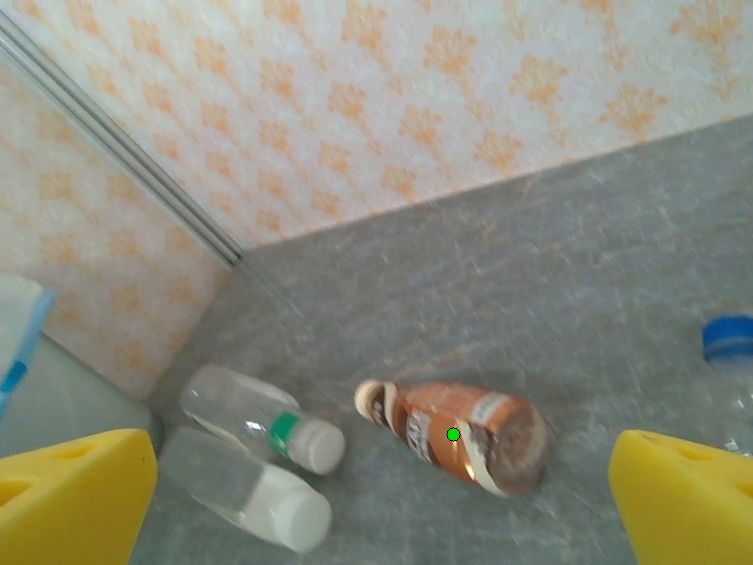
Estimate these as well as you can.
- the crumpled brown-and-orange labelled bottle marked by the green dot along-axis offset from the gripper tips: 146 mm
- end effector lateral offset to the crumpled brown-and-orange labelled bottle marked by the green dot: right by 45 mm
